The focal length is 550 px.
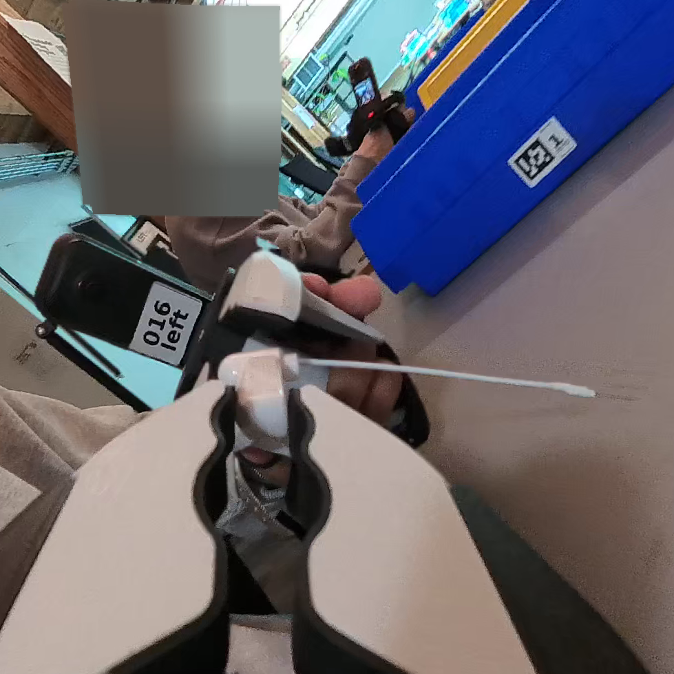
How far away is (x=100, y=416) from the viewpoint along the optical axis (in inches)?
17.39

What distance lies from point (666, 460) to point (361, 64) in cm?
148.5

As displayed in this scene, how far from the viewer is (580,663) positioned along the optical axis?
67 millimetres

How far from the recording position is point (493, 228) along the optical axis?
0.503 meters

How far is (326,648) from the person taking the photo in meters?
0.066

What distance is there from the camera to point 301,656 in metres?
0.072

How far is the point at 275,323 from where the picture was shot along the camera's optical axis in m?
0.171

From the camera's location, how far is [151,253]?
64.30 inches

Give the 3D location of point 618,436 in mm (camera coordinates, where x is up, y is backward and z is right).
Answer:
(-42, -229, 107)

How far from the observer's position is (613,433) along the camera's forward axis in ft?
0.759

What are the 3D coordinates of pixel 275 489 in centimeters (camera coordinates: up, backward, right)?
(-9.5, -32.4, -3.9)

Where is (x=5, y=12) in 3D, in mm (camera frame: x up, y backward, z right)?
(1007, -1811, -1068)

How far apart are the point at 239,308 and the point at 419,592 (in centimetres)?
13.3

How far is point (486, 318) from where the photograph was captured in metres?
0.408
